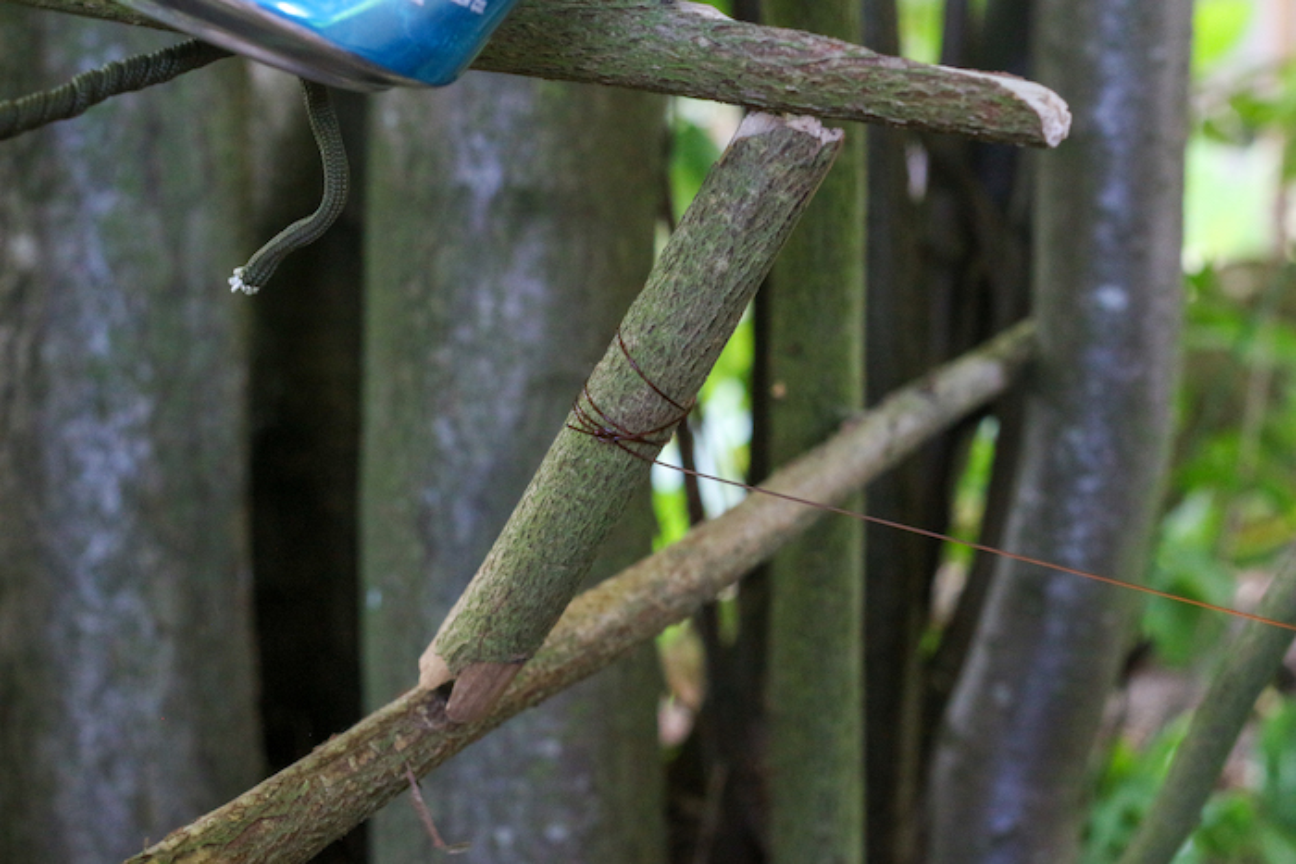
width across the diagonal wooden stick at pixel column 630, row 407:
0.6 in
length estimate for the diagonal wooden stick at pixel column 630, row 407:
4.4 in
camera-to-diagonal wooden stick at pixel column 630, row 407 distance:
10.8 in
the green cord at pixel column 321, row 213 camera depth:
10.6 in
